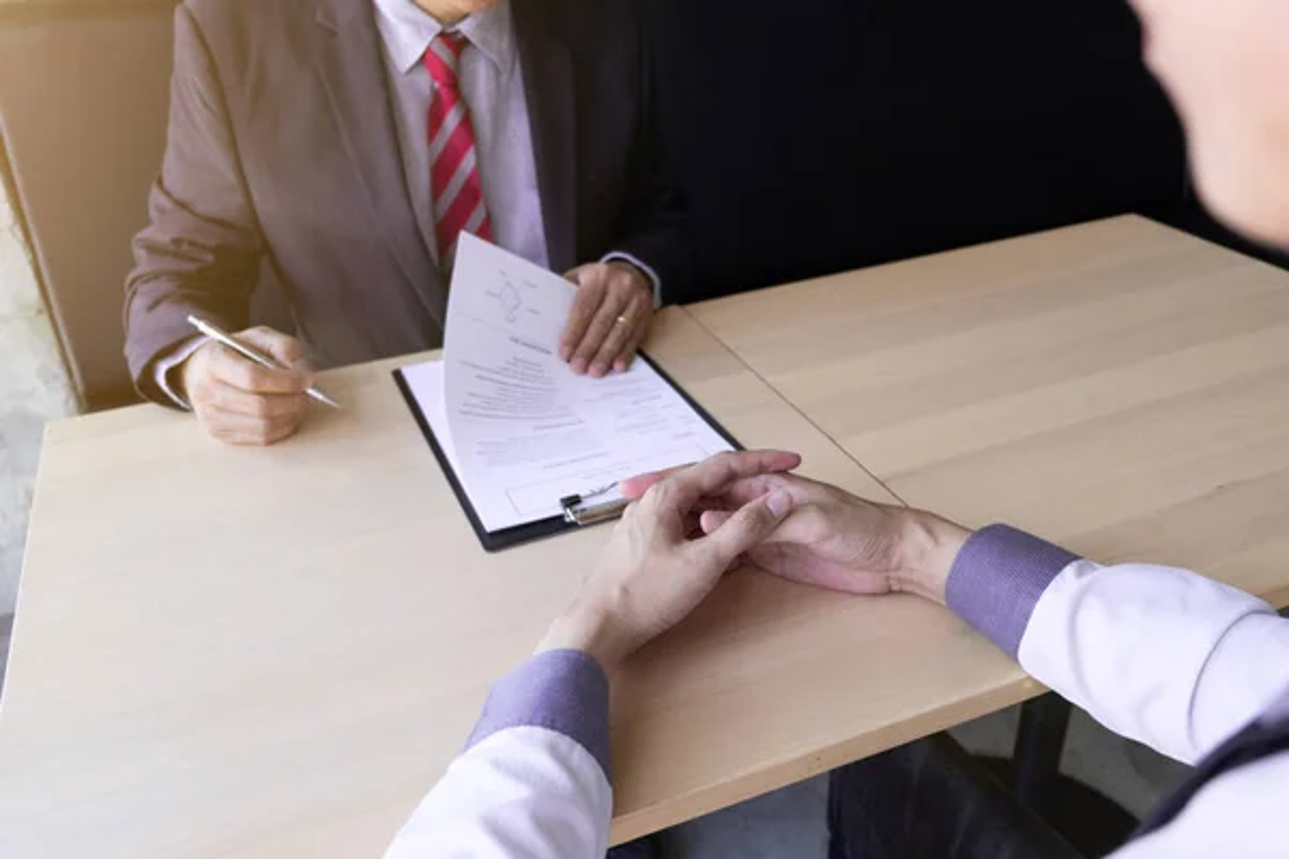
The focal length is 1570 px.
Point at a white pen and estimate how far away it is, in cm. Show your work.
Position in the image: (252, 355)
Endpoints: (190, 316), (338, 406)
Span in the image = sqrt((338 - 190)^2 + (406 - 316)^2) = 173 px
Physical span ≈ 14.5 cm
Distance from the camera = focal length * physical span / span in the image = 1570 * 14.5 / 173 = 131.6 cm
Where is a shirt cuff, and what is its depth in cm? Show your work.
Position in the image: (553, 703)
Endpoints: (488, 699), (606, 705)
Span in the image = sqrt((606 - 488)^2 + (705 - 699)^2) = 118 px
Physical span ≈ 7.4 cm
Distance from the camera = focal length * physical span / span in the image = 1570 * 7.4 / 118 = 98.5 cm
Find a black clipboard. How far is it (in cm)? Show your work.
Position in the image: (544, 525)
Endpoints: (454, 490), (729, 434)
Span in the image = sqrt((729 - 454)^2 + (490 - 434)^2) = 281 px
Physical span ≈ 21.0 cm
Distance from the camera = focal length * physical span / span in the image = 1570 * 21.0 / 281 = 117.3 cm
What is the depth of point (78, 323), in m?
1.700
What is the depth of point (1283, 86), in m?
0.744
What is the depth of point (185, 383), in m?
1.347
